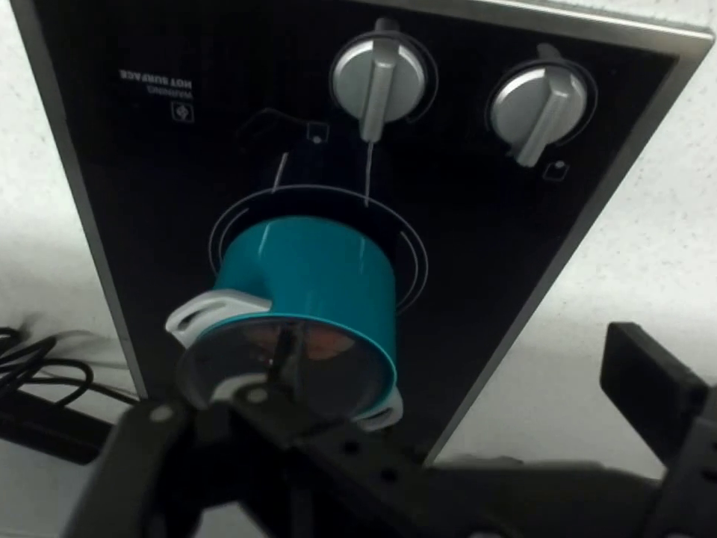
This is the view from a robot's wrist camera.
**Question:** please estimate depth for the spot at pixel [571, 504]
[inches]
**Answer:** It's 3.4 inches away.

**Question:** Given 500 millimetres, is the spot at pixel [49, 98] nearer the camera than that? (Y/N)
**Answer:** Y.

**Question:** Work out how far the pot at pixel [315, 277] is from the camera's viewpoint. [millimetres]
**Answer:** About 280 millimetres from the camera.

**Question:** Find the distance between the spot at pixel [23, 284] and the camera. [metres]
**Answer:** I'd estimate 0.403 metres.

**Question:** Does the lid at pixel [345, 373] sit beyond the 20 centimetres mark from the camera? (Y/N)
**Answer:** Y.

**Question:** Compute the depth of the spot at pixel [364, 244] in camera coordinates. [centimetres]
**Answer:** Its depth is about 31.5 centimetres.

